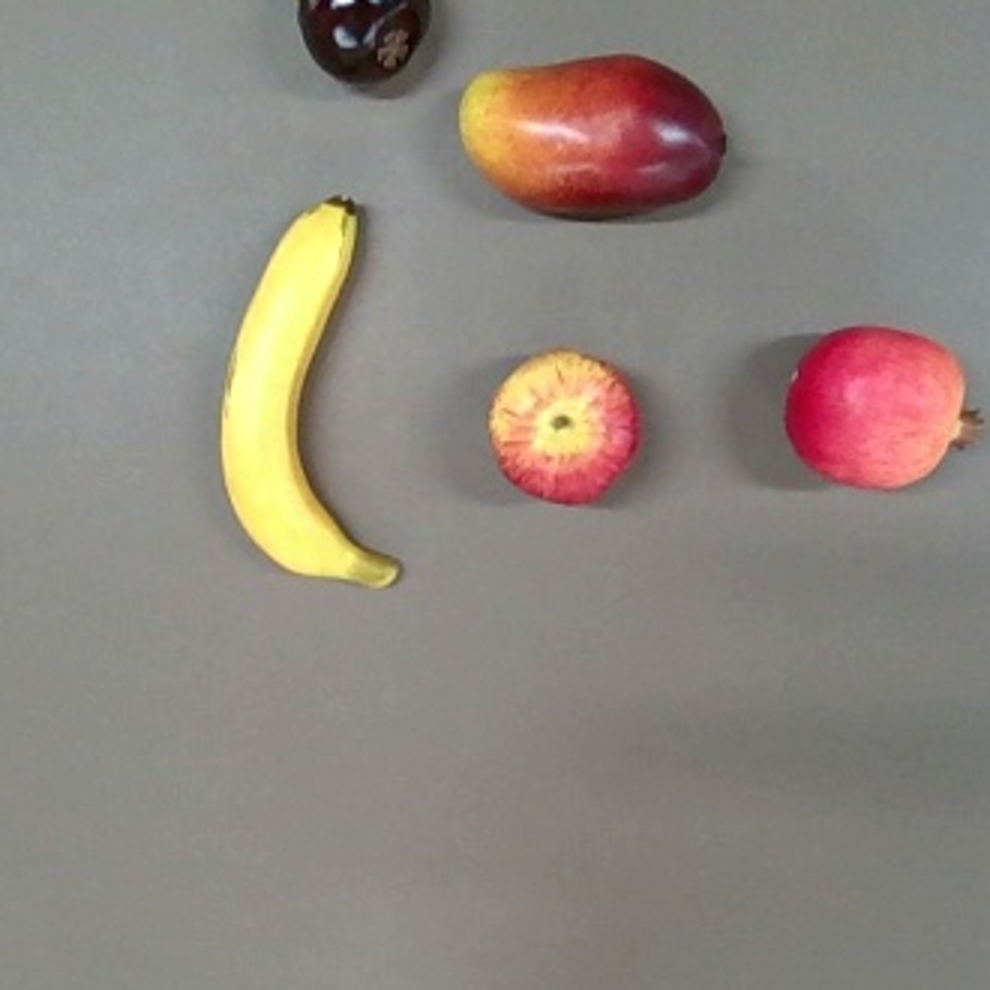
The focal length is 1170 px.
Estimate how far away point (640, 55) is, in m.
0.552
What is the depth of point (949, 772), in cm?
61.1
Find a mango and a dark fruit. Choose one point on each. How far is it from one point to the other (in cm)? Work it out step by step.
Mango: at (610, 133), depth ≈ 51.1 cm
Dark fruit: at (364, 10), depth ≈ 51.4 cm
Gap in the image plane ≈ 12.3 cm
Depth gap = 51.4 - 51.1 = 0.3 cm
Straight-line distance = sqrt(gap in the image plane^2 + depth gap^2) = sqrt(12.3^2 + 0.3^2) = 12.3 cm
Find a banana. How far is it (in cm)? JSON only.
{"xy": [286, 520], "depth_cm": 58.1}
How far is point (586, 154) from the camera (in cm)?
51.7
